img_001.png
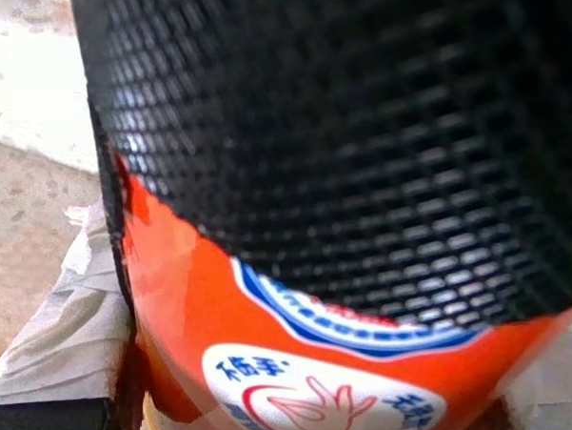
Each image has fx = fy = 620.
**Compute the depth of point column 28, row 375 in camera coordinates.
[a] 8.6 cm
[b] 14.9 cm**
[a]

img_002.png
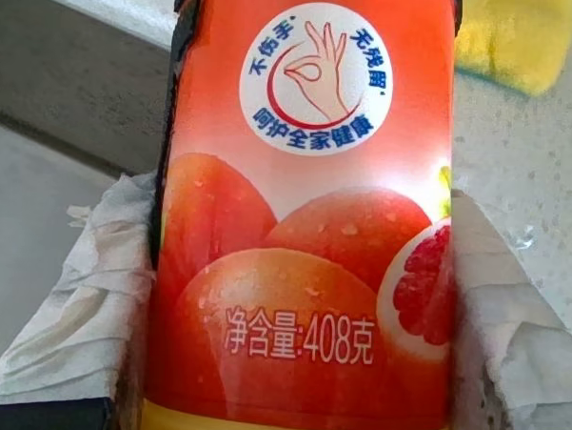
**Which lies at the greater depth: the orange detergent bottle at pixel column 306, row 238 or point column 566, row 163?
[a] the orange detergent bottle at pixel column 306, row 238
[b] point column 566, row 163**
[b]

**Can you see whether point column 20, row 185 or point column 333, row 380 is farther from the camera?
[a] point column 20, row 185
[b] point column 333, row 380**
[a]

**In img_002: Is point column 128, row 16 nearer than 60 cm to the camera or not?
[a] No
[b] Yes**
[b]

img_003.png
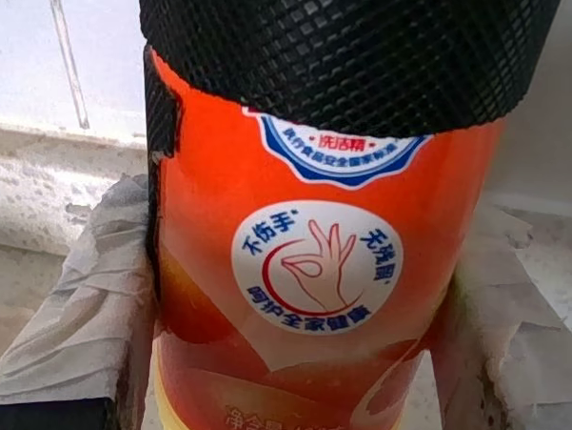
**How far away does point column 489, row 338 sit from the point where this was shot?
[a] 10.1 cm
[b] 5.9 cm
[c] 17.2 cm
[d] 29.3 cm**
[a]

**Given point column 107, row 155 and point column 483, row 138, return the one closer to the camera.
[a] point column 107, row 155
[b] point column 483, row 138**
[b]

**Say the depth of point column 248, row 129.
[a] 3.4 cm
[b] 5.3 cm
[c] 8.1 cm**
[c]

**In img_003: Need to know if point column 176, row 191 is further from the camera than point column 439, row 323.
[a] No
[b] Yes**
[a]

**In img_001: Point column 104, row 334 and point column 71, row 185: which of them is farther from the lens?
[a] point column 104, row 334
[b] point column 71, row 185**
[b]

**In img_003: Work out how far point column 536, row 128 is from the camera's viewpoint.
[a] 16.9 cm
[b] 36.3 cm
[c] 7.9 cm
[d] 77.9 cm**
[a]

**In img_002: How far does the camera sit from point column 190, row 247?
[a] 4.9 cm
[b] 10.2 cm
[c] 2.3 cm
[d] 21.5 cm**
[b]

